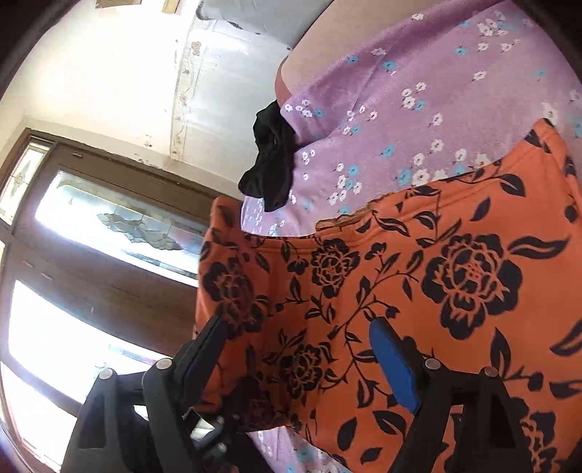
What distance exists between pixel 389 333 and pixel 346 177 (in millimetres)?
303

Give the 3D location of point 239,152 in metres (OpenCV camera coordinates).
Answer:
(-0.290, -0.542, 1.048)

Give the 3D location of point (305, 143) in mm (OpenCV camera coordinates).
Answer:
(27, -304, 550)

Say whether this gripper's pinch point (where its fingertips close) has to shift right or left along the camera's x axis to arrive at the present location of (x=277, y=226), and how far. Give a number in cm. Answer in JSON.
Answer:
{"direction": "left", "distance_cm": 4.5}

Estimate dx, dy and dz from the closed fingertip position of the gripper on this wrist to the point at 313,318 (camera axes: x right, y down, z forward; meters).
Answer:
(0.018, 0.029, 0.100)

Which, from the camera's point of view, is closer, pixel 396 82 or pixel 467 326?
pixel 467 326

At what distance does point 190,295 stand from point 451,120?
3.997ft

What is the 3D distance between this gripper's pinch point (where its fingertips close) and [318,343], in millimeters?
102

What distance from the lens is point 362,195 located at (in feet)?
0.966

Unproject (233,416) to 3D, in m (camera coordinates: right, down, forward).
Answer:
(-0.053, 0.138, 0.151)

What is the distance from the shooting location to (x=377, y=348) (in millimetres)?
98

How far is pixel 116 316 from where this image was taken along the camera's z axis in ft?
2.765

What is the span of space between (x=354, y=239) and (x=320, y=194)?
0.634ft

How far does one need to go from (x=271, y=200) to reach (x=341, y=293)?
444mm

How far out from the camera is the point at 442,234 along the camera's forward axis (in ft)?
0.503

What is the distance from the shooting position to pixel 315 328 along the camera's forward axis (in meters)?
0.224

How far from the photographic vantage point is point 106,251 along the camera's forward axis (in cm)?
89.3

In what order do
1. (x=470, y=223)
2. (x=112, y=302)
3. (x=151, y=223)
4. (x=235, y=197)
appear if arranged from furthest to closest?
(x=235, y=197)
(x=151, y=223)
(x=112, y=302)
(x=470, y=223)

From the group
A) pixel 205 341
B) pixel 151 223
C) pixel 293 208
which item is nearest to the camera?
pixel 205 341

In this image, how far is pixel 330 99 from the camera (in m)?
0.398

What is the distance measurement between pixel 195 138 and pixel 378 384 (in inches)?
48.94

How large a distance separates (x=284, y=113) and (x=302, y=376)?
573 millimetres

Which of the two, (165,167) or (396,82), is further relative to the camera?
(165,167)

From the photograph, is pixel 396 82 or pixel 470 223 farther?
pixel 396 82

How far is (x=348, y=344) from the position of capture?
0.636ft

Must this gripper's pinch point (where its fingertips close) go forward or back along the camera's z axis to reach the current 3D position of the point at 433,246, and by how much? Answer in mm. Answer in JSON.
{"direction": "forward", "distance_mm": 28}

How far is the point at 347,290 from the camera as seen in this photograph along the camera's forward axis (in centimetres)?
22.7
